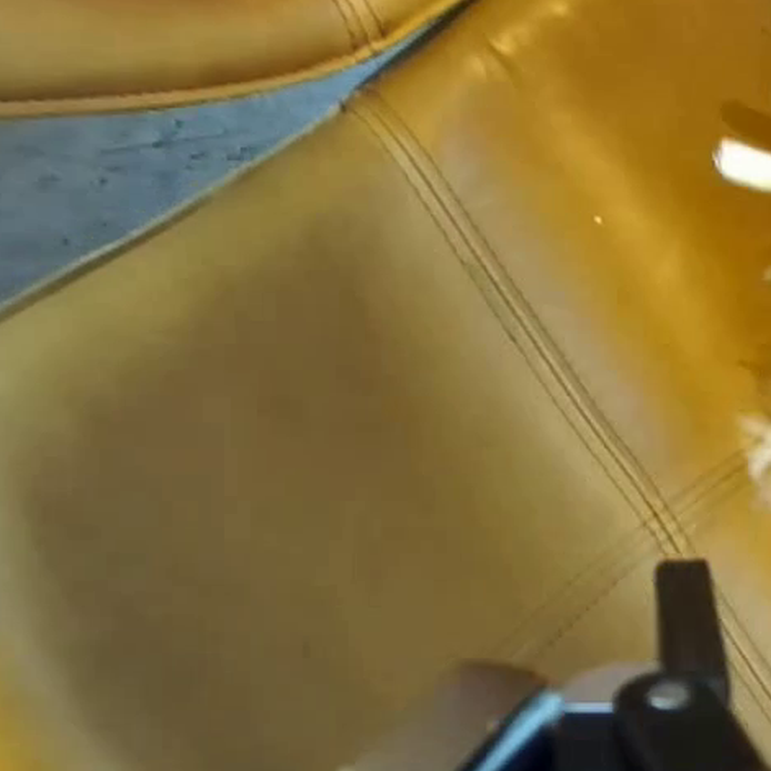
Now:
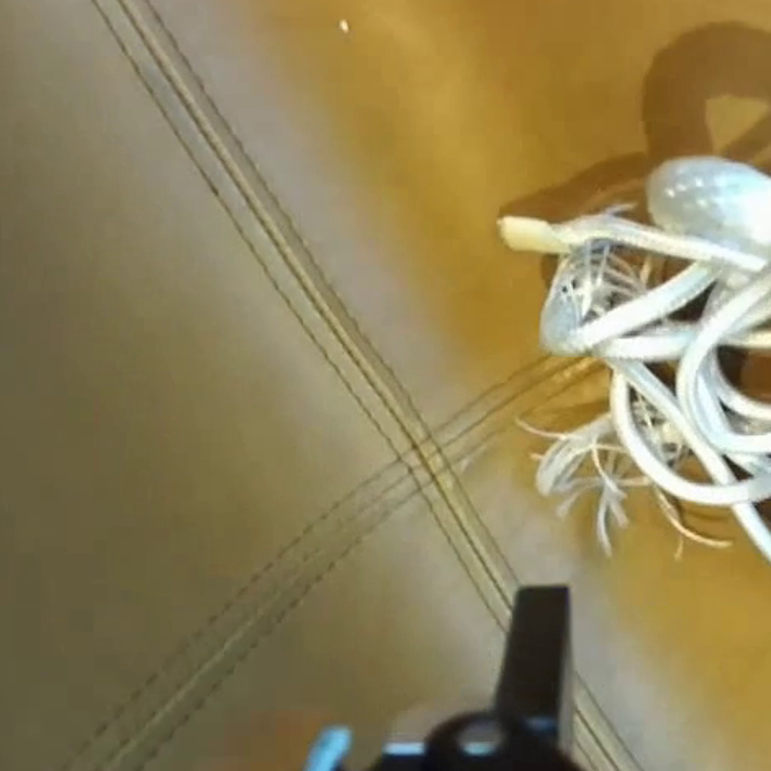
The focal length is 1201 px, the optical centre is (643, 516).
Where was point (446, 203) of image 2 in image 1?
[669, 338]
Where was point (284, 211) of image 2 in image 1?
[559, 350]
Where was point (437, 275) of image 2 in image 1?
[668, 389]
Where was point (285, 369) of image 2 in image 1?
[561, 461]
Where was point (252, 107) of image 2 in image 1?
[537, 280]
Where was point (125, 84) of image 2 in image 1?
[455, 274]
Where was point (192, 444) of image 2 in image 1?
[499, 515]
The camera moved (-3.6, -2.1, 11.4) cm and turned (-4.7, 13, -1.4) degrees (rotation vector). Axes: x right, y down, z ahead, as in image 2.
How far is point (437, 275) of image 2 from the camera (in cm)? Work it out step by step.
In image 1: (668, 389)
Lens distortion: small
With the camera's turn undone = (668, 389) rotated by (4.7, -13, 1.4) degrees = (395, 281)
Parallax in x = 395 − 437 = -42 px
Pixels from centre = 395 − 643 = -248 px
Depth = (focal length × move right − pixels from centre × move ahead) / parallax = (1201 × (-3.6) − (-248) × 11.4) / (-42) = (-4323.6 − (-2827.2)) / (-42) = -1496.4 / (-42) = 35.6 cm
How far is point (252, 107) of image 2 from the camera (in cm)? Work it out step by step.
In image 1: (537, 280)
Lens distortion: small
With the camera's turn undone = (537, 280) rotated by (4.7, -13, 1.4) degrees = (254, 155)
Parallax in y = 155 − 107 = 48 px
Pixels from centre = 155 − 516 = -361 px
Depth = (focal length × move down − pixels from centre × move ahead) / parallax = (1201 × (-2.1) − (-361) × 11.4) / 48 = (-2522.1 − (-4115.4)) / 48 = 1593.3 / 48 = 33.2 cm
